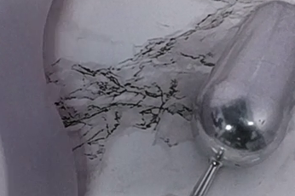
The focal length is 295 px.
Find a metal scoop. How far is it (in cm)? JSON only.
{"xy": [254, 82], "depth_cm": 14.6}
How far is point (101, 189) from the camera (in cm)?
18.9
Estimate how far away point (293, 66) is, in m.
0.153
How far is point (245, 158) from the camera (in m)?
0.153
